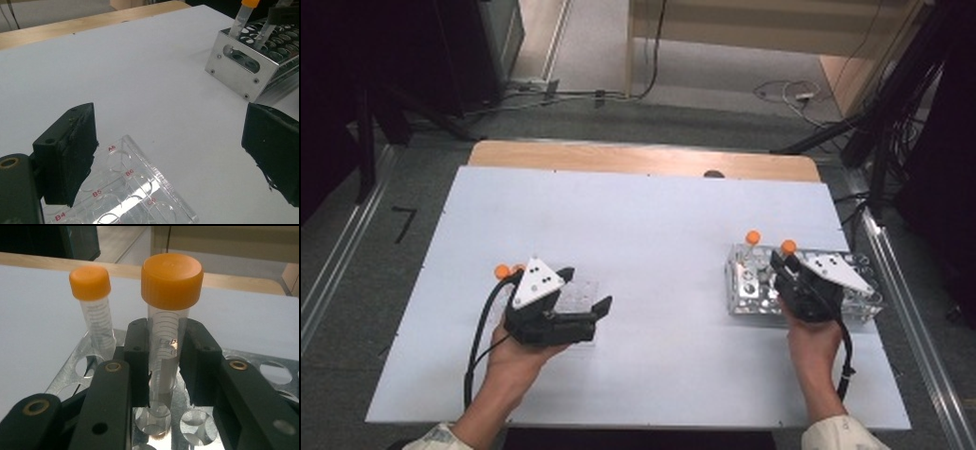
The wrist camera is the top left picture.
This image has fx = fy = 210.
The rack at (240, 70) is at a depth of 31.0 cm.
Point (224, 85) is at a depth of 34.2 cm.
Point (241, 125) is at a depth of 28.5 cm.
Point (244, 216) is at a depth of 20.0 cm.
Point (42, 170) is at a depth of 6.4 cm.
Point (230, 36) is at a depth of 30.5 cm.
